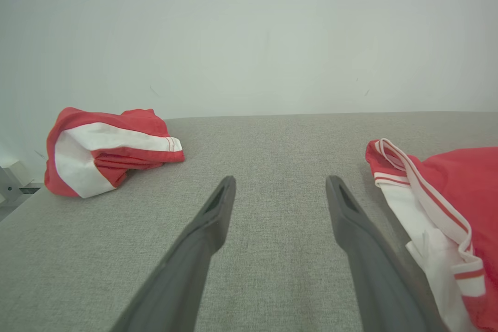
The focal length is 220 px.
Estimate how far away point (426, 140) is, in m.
0.34
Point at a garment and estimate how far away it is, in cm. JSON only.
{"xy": [102, 144], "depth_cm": 24.5}
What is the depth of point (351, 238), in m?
0.08
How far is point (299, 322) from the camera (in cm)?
15.9
